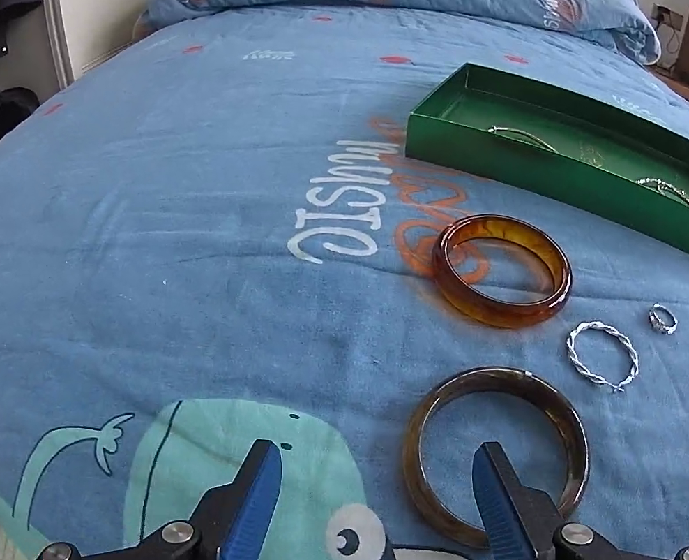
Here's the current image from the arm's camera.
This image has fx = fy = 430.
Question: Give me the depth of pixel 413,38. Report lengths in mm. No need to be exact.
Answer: 681

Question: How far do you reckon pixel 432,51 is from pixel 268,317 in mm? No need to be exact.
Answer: 574

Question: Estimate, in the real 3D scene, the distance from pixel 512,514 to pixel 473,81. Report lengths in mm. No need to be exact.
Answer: 469

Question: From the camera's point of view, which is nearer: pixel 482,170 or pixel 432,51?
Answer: pixel 482,170

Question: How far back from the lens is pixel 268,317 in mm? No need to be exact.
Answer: 199

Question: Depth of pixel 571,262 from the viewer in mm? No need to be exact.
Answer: 225

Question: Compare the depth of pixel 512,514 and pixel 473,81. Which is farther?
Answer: pixel 473,81

